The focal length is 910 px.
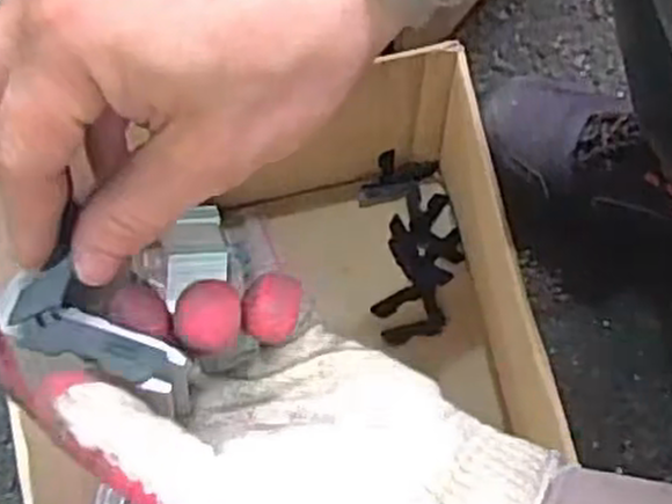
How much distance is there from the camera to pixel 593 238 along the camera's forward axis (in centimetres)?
71.7

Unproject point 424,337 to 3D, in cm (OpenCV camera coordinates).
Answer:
(6.6, 6.4, 67.7)

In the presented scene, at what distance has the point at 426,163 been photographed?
71.1 centimetres

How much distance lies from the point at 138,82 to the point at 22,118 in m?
0.032

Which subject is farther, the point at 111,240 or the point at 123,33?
the point at 111,240

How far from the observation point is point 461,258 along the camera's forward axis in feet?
2.270

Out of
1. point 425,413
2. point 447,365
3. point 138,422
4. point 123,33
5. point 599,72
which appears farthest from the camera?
point 599,72

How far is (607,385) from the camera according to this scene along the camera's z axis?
68.3 centimetres

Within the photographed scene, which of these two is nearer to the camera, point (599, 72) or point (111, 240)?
point (111, 240)

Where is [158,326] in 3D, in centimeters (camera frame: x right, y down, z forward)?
(-5.8, 2.4, 29.7)

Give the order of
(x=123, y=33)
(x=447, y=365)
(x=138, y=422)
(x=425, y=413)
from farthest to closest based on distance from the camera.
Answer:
(x=447, y=365)
(x=425, y=413)
(x=138, y=422)
(x=123, y=33)

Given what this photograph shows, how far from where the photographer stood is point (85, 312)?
0.954 feet

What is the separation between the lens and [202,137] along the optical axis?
10.04 inches

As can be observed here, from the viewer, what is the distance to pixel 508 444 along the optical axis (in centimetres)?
30.5

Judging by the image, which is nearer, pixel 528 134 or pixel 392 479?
pixel 392 479

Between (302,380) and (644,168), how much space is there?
407 mm

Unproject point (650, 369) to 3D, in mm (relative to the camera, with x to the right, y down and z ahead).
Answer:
(242, 90, 687)

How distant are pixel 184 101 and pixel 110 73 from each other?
20mm

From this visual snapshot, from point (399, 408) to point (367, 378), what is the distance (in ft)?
0.053

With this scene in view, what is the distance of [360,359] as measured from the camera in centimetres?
31.8

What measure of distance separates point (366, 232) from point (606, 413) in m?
0.228

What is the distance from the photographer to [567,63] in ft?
2.519

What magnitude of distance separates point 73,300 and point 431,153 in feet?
1.504
